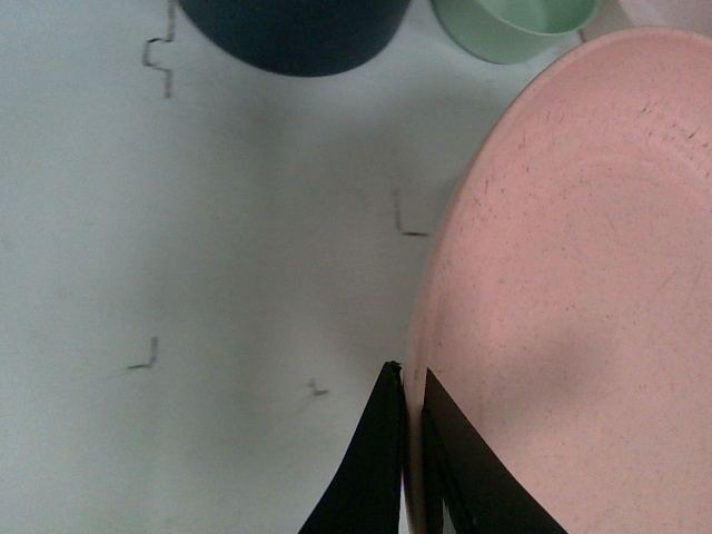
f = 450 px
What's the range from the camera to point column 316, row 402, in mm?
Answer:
238 mm
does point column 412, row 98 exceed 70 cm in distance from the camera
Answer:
nope
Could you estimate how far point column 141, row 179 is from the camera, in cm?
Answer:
24.5 cm
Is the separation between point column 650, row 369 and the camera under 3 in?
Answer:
nope
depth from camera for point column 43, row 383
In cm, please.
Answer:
20.8 cm
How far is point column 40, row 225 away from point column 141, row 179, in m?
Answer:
0.054 m
